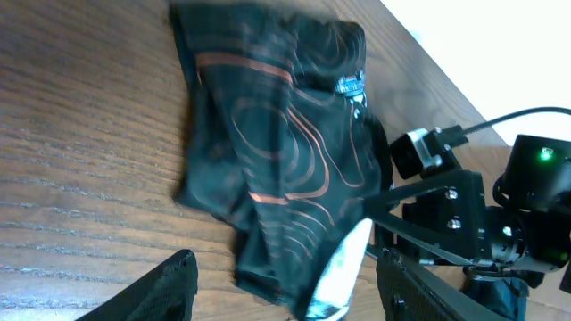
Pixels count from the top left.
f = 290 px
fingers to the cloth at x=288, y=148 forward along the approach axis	13.8cm
